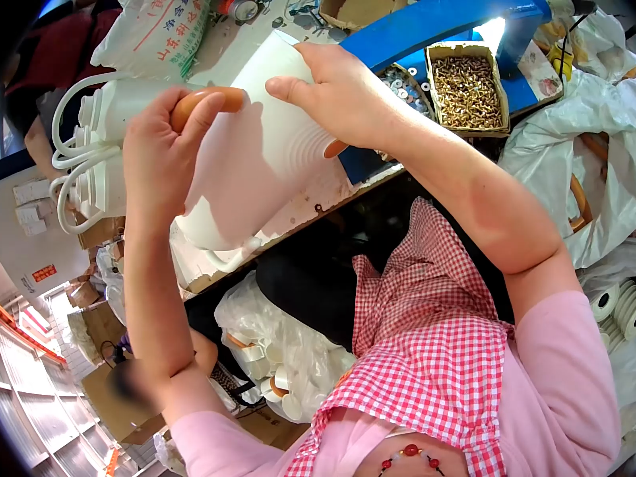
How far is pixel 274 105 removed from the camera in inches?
7.61

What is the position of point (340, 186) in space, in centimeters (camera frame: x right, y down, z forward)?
(3.9, -9.3, 42.5)

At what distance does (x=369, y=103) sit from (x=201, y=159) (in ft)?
0.61

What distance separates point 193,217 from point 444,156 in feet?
0.96

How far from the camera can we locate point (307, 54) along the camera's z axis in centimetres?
15.2

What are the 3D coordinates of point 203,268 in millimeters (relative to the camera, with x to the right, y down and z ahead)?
(-379, 96, 739)

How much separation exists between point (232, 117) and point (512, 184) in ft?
0.86

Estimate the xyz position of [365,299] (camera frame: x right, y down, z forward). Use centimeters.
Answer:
(10.0, 12.7, 49.7)

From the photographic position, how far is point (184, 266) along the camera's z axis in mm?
827

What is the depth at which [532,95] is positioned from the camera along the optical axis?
210 mm

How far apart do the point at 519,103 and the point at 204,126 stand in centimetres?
40.7

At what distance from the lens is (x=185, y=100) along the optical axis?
0.15 m

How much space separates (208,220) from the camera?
0.952 ft

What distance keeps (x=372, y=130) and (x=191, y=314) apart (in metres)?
1.09

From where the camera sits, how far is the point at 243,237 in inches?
13.60

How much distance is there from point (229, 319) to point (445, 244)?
0.62 meters

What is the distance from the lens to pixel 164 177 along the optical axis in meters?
0.16

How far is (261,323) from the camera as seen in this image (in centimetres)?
62.3
